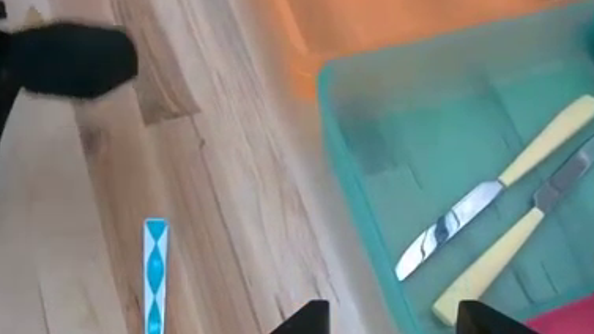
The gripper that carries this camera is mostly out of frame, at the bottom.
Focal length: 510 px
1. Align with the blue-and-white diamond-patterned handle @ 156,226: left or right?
Left.
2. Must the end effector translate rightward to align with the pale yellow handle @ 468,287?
Yes.
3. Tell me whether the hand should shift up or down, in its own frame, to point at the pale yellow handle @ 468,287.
Down.
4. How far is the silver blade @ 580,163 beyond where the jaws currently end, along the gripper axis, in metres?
~0.286 m.
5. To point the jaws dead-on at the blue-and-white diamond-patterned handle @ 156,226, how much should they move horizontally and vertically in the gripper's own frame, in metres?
Left 0.137 m / down 0.057 m.
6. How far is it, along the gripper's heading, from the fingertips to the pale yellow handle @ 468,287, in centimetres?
~21.1 cm.
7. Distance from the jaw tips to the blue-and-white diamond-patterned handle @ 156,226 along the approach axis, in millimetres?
~222 mm.
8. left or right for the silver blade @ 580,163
Right.
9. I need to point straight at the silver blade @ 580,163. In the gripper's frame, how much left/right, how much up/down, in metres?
Right 0.167 m / down 0.029 m.
